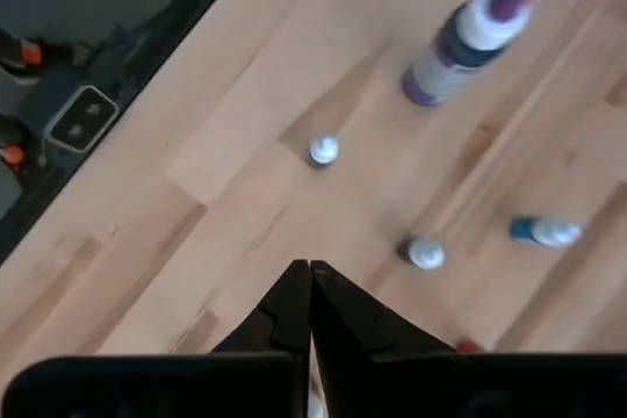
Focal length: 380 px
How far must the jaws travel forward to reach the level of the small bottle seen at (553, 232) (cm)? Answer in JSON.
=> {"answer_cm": 11.6}
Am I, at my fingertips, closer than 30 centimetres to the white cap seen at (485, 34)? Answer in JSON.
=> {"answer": true}
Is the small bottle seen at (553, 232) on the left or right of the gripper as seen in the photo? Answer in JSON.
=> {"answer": "right"}
